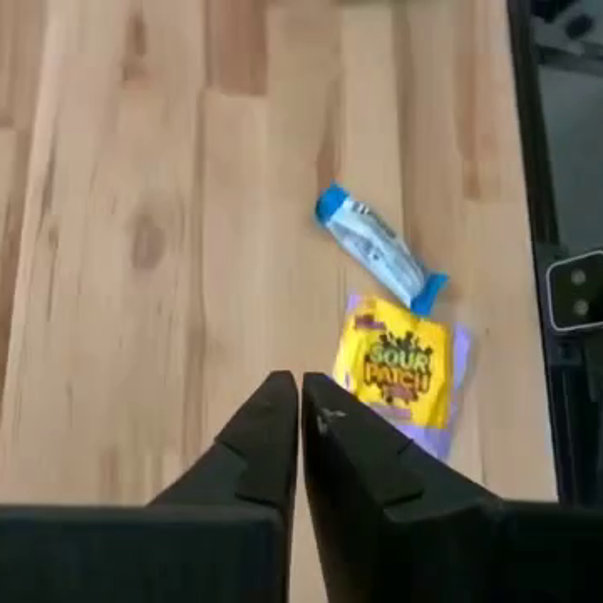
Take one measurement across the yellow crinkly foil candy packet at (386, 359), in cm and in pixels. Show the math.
Actual size: about 6.7 cm
Edges: (340, 346), (449, 377)
Size in pixels = sqrt((449 - 340)^2 + (377 - 346)^2) = 113 px
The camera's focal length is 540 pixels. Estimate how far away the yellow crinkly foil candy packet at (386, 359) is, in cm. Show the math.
Depth = focal length * actual size / size in pixels = 540 * 6.7 / 113 = 32.0 cm
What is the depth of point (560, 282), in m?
0.334
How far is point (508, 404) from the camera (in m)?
0.330
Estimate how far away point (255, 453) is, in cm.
7.0
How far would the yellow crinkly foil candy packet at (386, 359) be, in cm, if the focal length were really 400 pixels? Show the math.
Depth = focal length * actual size / size in pixels = 400 * 6.7 / 113 = 23.7 cm
